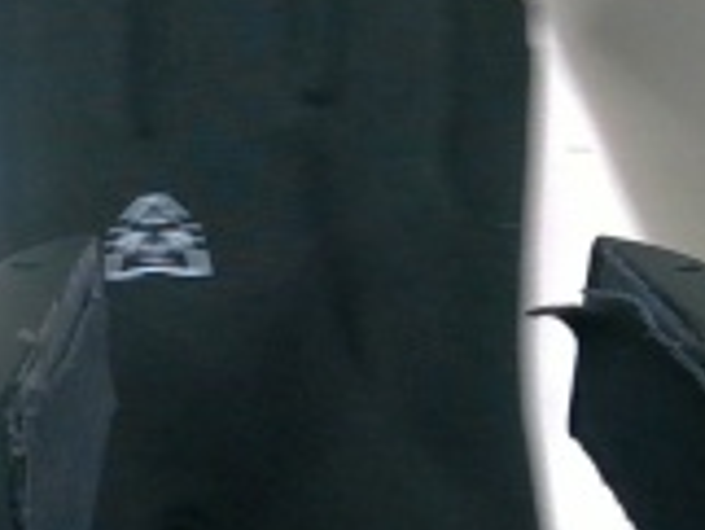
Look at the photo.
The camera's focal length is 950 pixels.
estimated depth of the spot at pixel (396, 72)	173 millimeters
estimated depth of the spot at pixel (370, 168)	168 millimeters
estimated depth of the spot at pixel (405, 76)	173 millimeters
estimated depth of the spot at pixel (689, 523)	88 millimeters
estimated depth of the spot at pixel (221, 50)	170 millimeters
